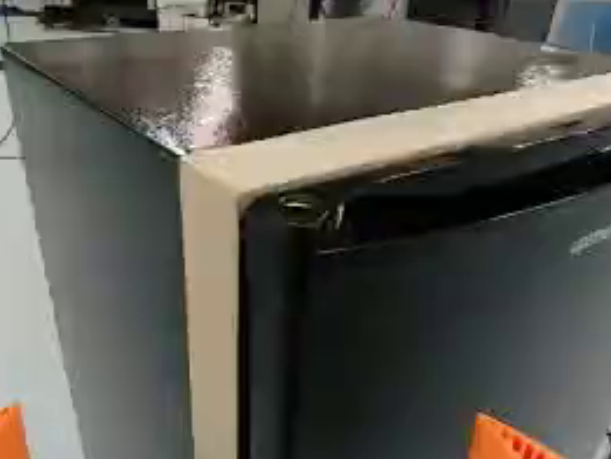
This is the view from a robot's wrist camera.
depth of the pale strip at (214, 420) = 30.1 cm.
farther of point (321, 214) and the fridge at (97, 279) = The fridge at (97, 279).
camera range gap point (5, 242) over point (403, 270) = 154.9 cm.
point (385, 265) observed depth = 24.0 cm.
range to the dark door at (443, 350) = 30.1 cm.
camera depth of point (539, 361) = 39.4 cm.
point (146, 396) depth from viewpoint = 39.9 cm.
